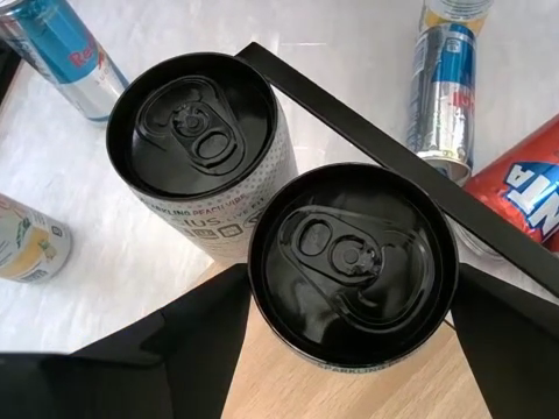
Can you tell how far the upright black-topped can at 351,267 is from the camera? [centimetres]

9.6 centimetres

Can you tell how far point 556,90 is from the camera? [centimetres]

32.7 centimetres

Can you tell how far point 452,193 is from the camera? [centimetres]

12.1 centimetres

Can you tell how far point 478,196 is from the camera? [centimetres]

24.4 centimetres

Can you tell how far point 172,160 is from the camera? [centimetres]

12.0 centimetres

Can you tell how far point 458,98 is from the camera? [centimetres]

28.1 centimetres

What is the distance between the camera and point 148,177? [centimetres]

11.9 centimetres

